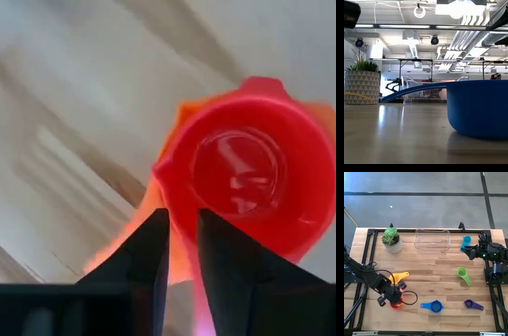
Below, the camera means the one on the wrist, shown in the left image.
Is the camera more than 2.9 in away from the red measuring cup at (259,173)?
Yes.
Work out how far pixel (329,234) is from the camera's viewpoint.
0.191 m.
